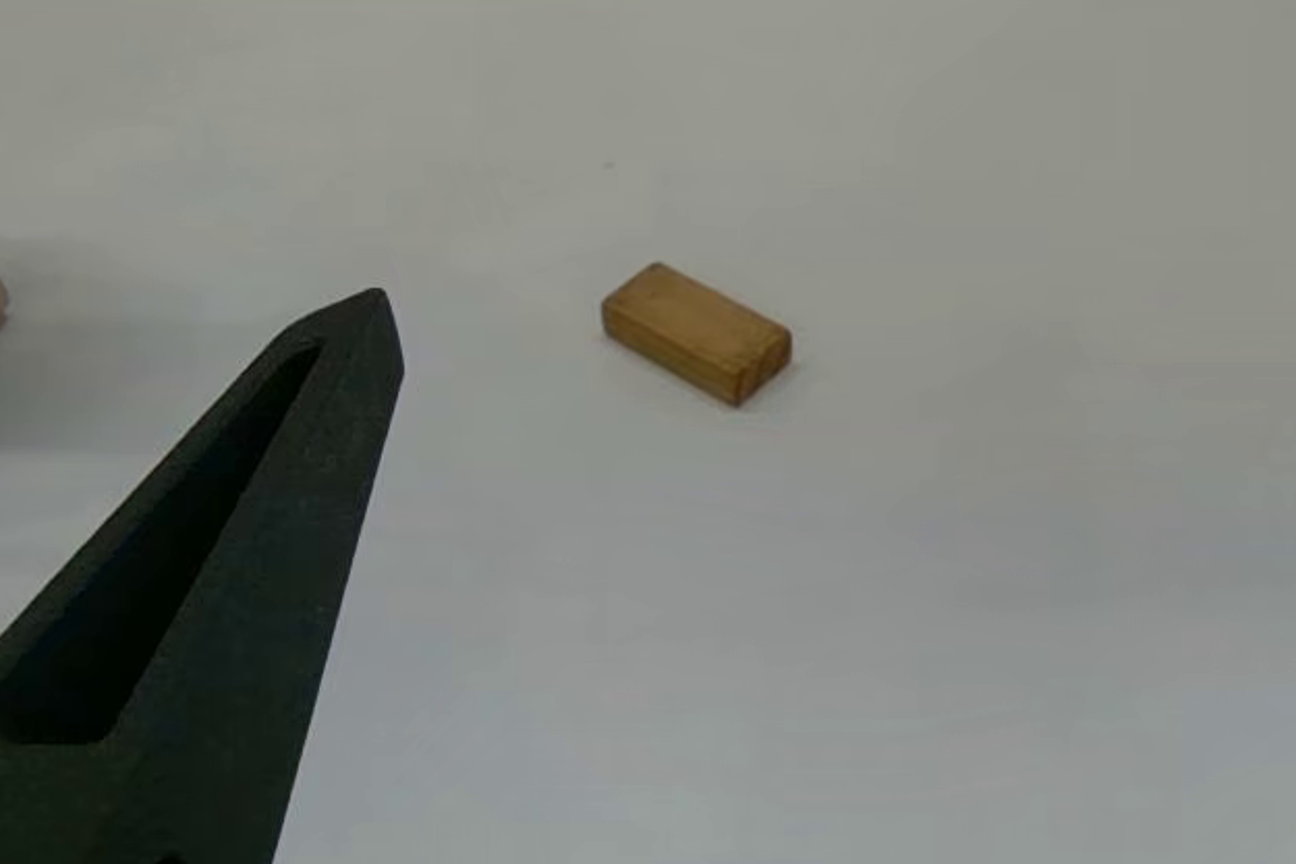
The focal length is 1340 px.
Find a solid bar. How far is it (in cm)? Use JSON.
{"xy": [697, 330], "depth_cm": 43.0}
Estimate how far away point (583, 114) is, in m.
0.56
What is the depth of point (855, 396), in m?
0.43
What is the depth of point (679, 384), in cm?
43.7
